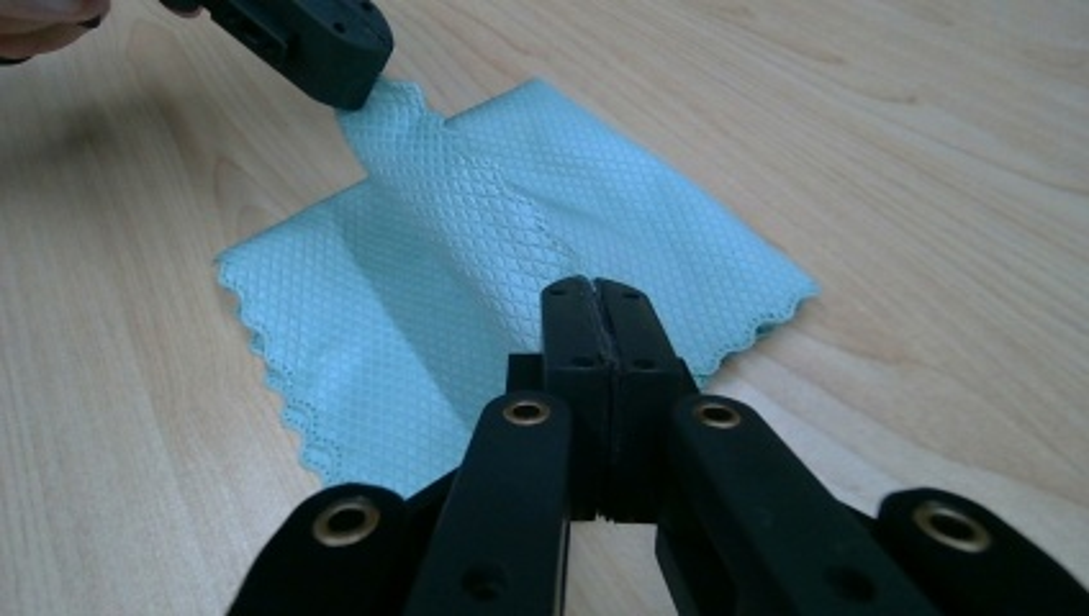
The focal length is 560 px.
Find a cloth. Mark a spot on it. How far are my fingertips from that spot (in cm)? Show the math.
Where the fingertips would meet: pixel (587, 340), depth ≈ 11.2 cm
Cloth: pixel (512, 198), depth ≈ 14.0 cm
Ahead = object depth - fingertip depth = 14.0 - 11.2 = 2.8 cm
Right of the fingertips ≈ -1.7 cm
Down from the fingertips ≈ -3.4 cm
Total distance = √(ahead² + right² + down²) = √(2.8² + (-1.7)² + (-3.4)²) = 4.7 cm
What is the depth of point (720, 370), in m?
0.15
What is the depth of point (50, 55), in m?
0.25
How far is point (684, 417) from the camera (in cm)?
6.9
